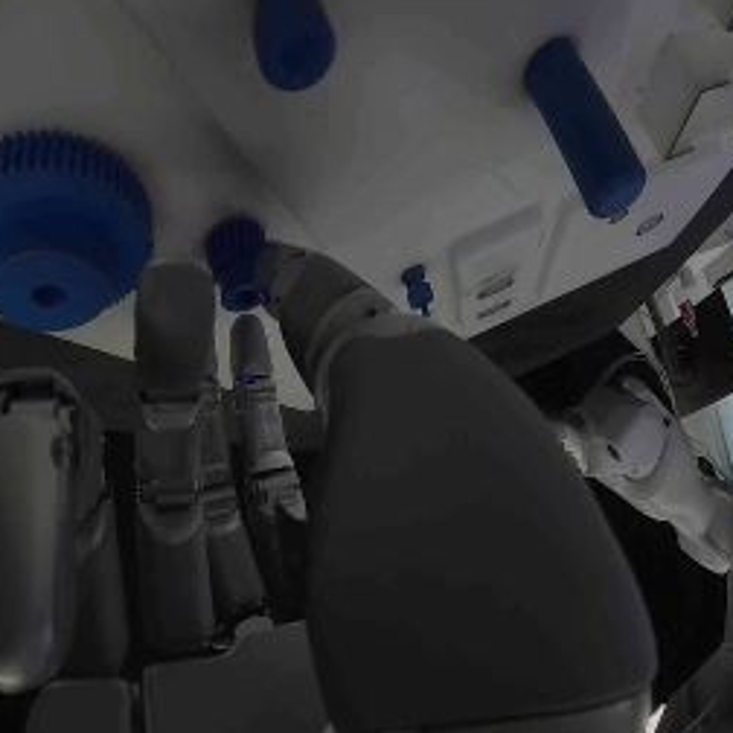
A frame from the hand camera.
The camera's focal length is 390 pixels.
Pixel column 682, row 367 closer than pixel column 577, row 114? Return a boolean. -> False
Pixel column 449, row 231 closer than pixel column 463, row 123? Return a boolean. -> False
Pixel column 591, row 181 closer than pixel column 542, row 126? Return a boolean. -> True
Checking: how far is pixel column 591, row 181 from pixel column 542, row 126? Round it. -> Somewhere around 4 centimeters.
